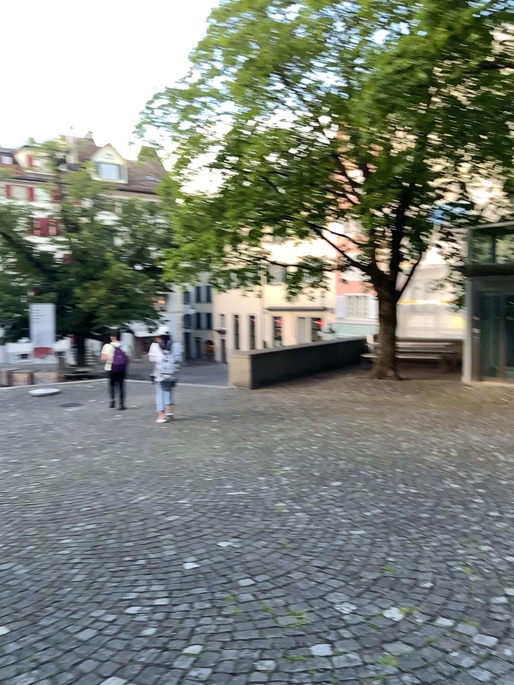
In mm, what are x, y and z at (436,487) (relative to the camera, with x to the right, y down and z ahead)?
(1446, 1218, 4594)

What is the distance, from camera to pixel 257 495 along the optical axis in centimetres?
468

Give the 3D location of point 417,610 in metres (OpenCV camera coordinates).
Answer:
(0.74, 1.26, 2.63)

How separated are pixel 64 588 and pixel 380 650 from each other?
67.3 inches

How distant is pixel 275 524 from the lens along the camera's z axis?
3.94 meters

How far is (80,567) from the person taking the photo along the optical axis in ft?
11.0

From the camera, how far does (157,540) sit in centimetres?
373

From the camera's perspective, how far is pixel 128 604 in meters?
2.84

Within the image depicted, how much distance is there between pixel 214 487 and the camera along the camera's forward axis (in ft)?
16.3

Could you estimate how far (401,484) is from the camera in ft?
15.6

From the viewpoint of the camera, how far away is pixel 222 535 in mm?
3770

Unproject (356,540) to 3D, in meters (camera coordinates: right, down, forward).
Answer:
(0.62, 1.28, 3.56)

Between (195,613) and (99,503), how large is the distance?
2166 millimetres

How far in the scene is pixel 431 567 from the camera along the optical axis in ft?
10.1
